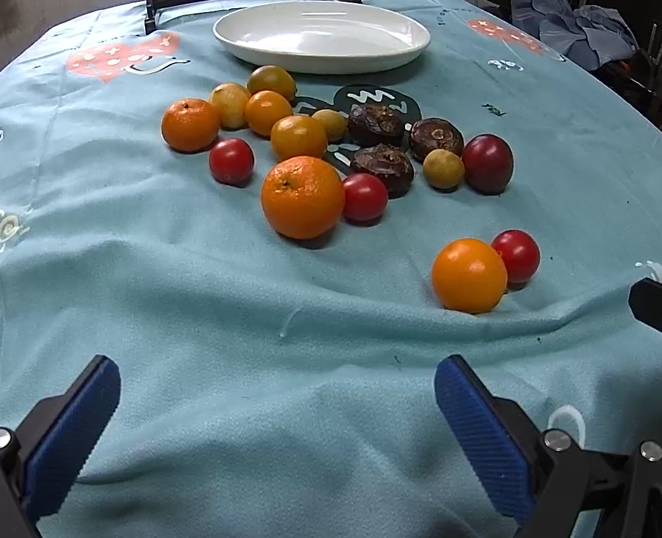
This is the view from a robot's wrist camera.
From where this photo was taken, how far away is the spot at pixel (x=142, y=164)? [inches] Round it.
10 in
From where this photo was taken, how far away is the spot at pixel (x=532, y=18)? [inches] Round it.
38 in
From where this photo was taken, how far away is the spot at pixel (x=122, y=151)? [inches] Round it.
10 in
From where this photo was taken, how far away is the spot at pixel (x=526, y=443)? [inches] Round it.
3 in
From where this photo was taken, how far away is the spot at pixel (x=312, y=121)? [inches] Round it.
10 in
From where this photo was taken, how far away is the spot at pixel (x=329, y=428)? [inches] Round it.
5 in
